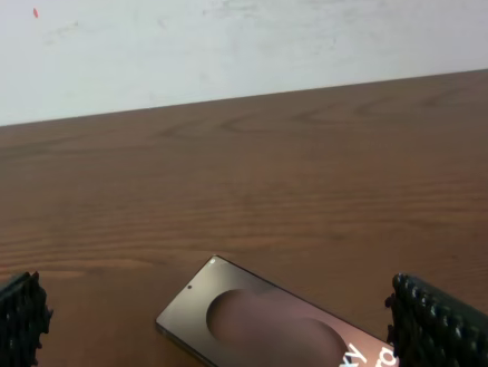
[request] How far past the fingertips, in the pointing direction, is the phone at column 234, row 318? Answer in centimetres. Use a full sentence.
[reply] The forward distance from the fingertips along the gripper's axis to the phone at column 234, row 318 is 11.7 centimetres.
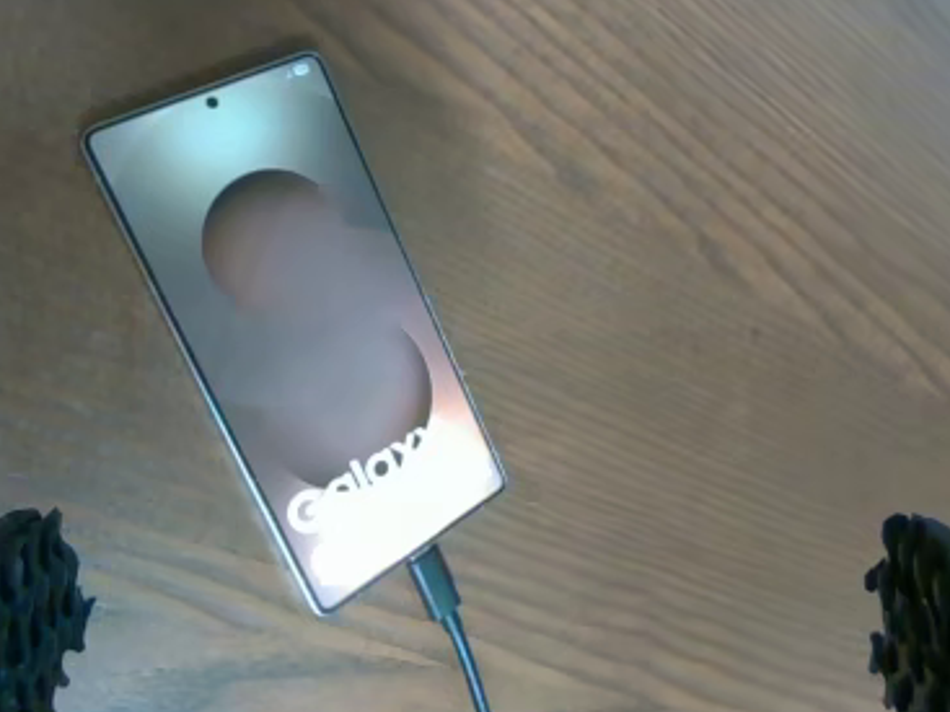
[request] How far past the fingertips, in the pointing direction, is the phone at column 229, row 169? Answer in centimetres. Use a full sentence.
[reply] The forward distance from the fingertips along the gripper's axis to the phone at column 229, row 169 is 16.8 centimetres.
